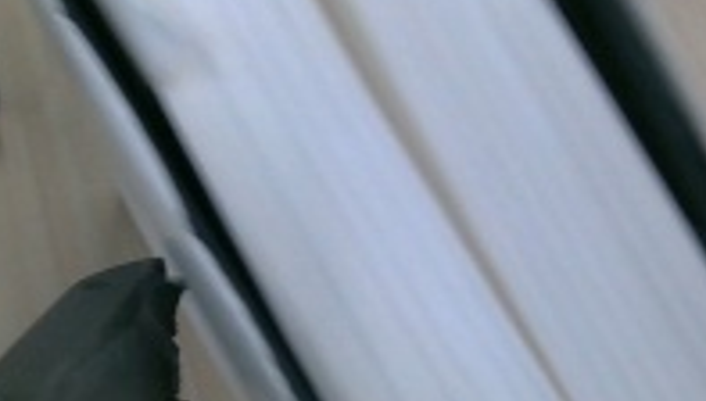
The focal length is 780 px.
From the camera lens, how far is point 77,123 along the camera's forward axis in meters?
0.297

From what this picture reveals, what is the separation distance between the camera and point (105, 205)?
285 millimetres

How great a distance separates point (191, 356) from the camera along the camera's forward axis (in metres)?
0.264

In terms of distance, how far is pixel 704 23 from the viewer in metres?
0.336

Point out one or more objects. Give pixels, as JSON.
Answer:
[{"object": "book", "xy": [464, 227]}]

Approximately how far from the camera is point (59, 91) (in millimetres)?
302

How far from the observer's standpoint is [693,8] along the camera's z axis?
0.339m
